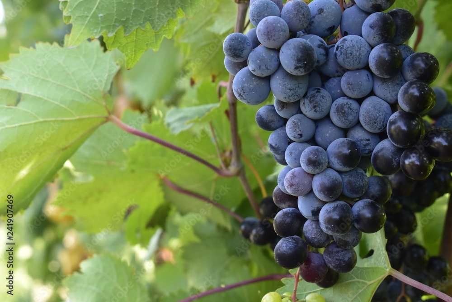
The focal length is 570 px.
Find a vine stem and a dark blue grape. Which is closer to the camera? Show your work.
Vine stem: at (172, 147), depth ~ 30.2 cm
Dark blue grape: at (288, 85), depth ~ 22.3 cm
Depths: 22.3 < 30.2
Answer: dark blue grape
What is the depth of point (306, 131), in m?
0.229
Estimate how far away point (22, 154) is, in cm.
29.7
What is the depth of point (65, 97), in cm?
30.8
